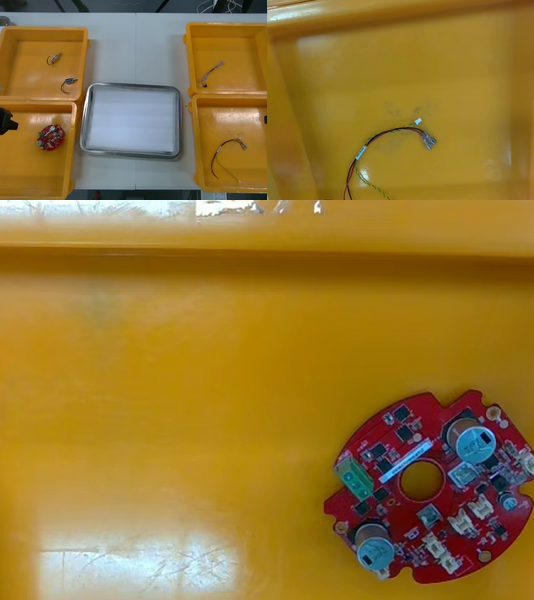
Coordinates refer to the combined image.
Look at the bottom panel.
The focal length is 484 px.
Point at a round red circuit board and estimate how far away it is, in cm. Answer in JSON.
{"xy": [430, 489], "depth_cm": 22.0}
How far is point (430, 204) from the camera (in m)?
0.121
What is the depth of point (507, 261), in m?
0.133
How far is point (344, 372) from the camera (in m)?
0.202
